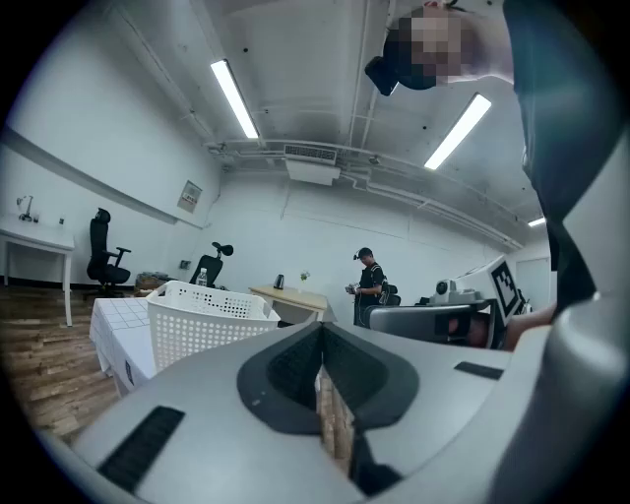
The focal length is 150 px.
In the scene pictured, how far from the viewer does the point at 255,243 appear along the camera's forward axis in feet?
9.40

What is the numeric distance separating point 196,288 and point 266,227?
261.0 centimetres

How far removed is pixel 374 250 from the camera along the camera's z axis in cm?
276.4

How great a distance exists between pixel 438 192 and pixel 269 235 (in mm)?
3748

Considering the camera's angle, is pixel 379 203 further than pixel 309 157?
Yes

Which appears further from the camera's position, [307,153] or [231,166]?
[231,166]

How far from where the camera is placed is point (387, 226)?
2824 millimetres

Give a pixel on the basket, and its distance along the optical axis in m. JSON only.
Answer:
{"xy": [207, 320], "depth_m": 0.283}

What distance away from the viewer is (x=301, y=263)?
2780 mm

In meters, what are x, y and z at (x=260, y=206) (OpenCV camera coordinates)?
(-1.232, -0.973, 2.992)

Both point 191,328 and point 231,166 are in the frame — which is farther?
point 231,166

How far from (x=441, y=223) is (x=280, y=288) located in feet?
11.92

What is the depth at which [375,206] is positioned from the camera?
290.1 centimetres

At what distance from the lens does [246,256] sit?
9.279 ft

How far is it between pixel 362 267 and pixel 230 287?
2.66 metres

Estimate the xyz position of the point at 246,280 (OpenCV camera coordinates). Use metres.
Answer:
(-1.415, 0.567, 2.756)

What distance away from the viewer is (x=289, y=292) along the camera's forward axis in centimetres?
215.6

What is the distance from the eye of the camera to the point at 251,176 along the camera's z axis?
10.241ft
